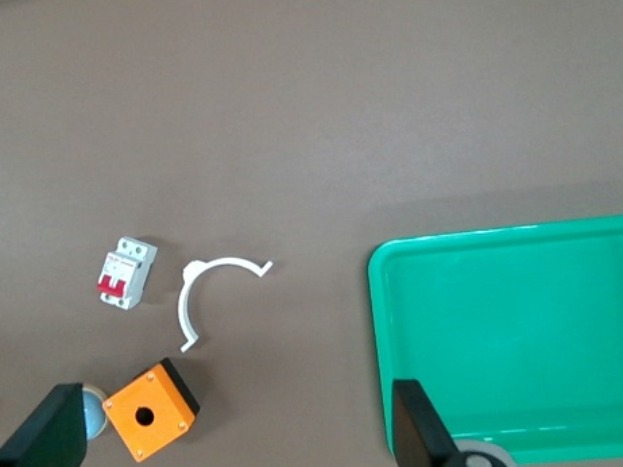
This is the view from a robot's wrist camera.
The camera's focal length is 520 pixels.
Which side border of the image, left or right, has less space between it and the orange box at (151, 413)? left
If each half of the frame held a separate inventory, which half's inventory, left or right, would contain the green tray at (537, 332)? right
